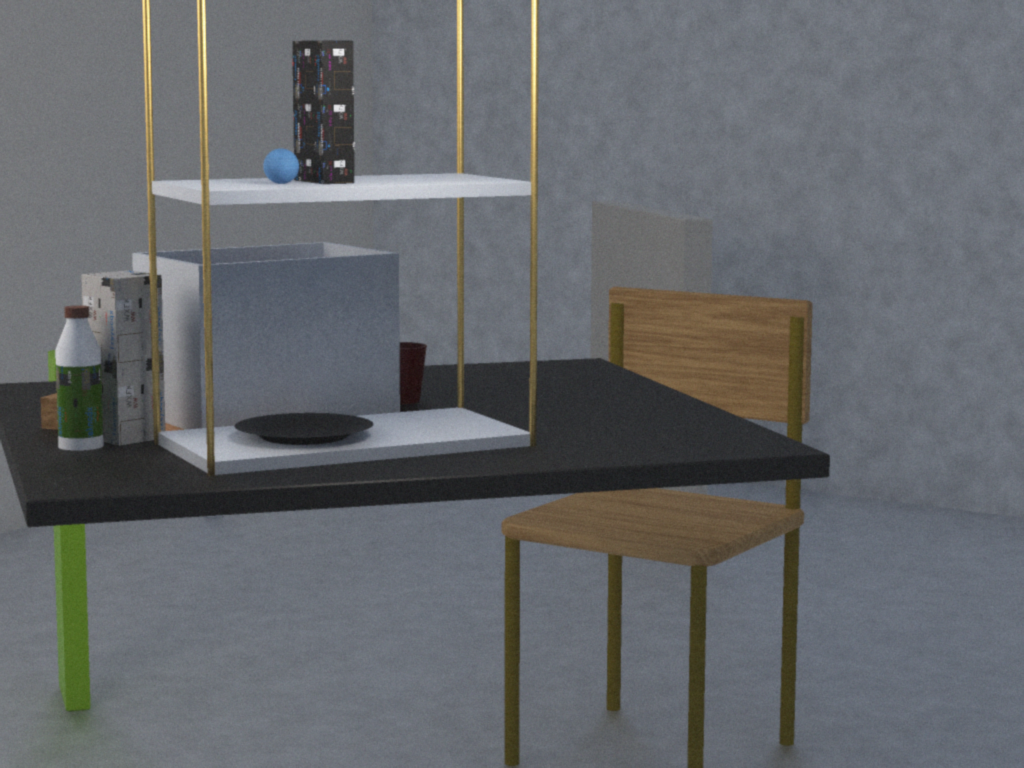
1. Say the depth of the box near x=323, y=111. I need it in cm.
245
2. Which one is less deep in the scene, the plate near x=304, y=427 or the surface at x=657, y=562?
plate near x=304, y=427
3. The surface at x=102, y=426 and the surface at x=969, y=202: which is further from the camera?
surface at x=969, y=202
4. distance camera the surface at x=295, y=45
I need it in cm.
250
5. what is distance of the bottle near x=79, y=383 to the camera
I need it in cm.
251
6. What's the range from the camera to the ball near x=281, y=166 in cm?
244
7. Depth-wise, the surface at x=18, y=119 or the surface at x=234, y=422: which comes first?
surface at x=234, y=422
